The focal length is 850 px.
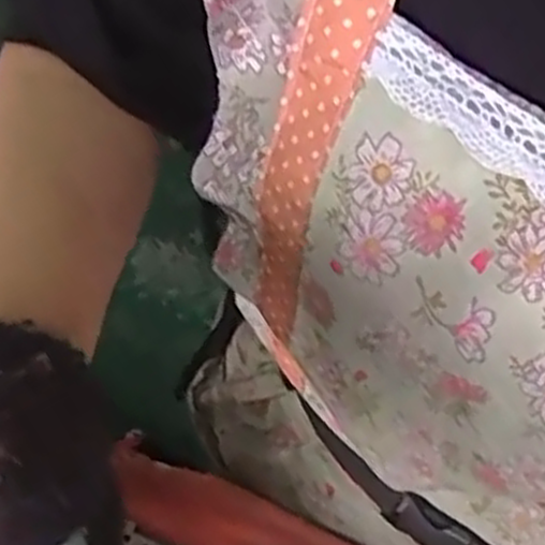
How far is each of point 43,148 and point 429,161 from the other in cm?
18.4

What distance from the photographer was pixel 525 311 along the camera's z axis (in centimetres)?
24.4

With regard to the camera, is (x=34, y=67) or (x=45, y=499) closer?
(x=45, y=499)

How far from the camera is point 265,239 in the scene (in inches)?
12.04

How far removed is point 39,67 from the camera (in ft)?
1.194

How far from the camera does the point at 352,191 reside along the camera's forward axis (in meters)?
0.257

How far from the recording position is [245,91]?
0.948 ft

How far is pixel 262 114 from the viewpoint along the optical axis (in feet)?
0.931

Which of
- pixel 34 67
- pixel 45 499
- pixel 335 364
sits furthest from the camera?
pixel 34 67

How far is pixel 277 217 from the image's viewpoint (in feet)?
0.947

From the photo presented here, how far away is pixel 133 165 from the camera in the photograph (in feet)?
1.288

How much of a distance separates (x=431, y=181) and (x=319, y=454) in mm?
204

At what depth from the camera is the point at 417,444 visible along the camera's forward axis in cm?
30.8

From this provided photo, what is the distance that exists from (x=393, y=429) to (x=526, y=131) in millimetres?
127

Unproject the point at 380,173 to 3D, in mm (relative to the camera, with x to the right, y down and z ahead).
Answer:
(32, -29, 251)

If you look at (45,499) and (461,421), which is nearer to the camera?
(45,499)

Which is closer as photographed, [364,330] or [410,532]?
[364,330]

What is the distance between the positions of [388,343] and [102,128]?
6.70 inches

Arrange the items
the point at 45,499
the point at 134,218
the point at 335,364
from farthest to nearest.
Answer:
the point at 134,218 → the point at 335,364 → the point at 45,499

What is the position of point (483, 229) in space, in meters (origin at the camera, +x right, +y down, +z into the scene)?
(0.061, -0.012, 0.246)

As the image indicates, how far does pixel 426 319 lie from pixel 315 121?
0.227 feet

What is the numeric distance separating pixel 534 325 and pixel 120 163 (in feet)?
0.698

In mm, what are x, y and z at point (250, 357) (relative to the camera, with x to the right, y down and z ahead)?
(-12, 48, 471)
